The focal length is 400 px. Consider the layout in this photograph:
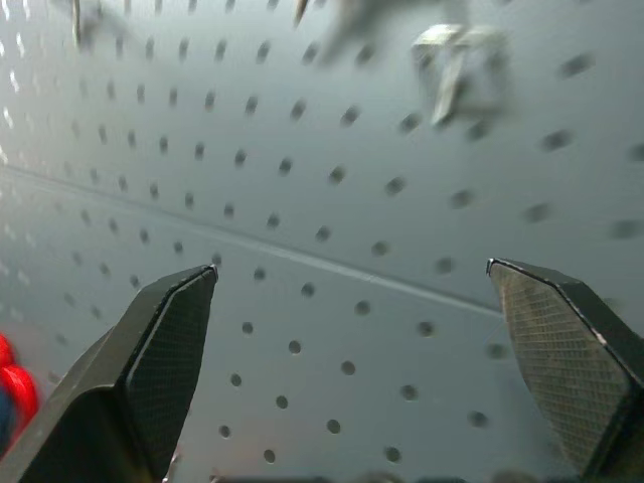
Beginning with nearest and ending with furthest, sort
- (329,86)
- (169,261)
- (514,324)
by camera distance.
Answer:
(514,324) < (329,86) < (169,261)

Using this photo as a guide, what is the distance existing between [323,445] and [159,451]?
0.110m

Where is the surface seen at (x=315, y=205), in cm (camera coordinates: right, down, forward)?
(0.0, -1.4, 16.4)

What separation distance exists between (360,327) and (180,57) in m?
0.156

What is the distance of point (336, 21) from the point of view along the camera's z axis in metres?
0.159

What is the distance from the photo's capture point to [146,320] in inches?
2.76

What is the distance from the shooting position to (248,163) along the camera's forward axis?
179mm

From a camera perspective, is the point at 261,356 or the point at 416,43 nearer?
the point at 416,43

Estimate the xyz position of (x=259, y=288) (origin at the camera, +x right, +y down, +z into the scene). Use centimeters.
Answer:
(-2.6, 2.1, 17.8)

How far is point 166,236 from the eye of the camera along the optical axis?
202mm

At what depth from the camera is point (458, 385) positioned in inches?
5.47

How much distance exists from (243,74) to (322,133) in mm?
50

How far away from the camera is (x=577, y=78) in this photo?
125 mm

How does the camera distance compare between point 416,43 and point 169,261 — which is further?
point 169,261

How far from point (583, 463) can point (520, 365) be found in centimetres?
2.4

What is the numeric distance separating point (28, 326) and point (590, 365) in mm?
299

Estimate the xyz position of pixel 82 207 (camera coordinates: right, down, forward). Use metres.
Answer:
(-0.136, -0.019, 0.230)

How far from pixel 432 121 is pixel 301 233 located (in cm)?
6.7

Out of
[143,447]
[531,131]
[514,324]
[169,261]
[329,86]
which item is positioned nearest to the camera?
[143,447]

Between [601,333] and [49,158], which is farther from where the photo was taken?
[49,158]

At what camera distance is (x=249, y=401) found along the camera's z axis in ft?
0.591

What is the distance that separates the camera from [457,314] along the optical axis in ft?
0.458

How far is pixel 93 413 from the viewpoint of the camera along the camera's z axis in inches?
2.26
